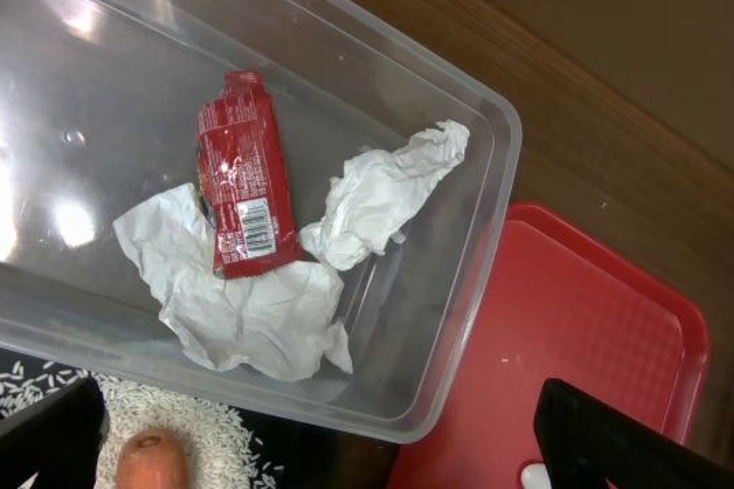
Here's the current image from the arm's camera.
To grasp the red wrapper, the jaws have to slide left.
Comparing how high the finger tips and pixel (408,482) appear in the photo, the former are higher.
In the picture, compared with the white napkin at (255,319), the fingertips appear lower.
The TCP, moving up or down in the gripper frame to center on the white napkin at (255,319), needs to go 8.3 cm down.
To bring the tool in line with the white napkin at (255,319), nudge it left.
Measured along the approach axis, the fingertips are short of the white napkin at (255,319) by 14.4 cm.
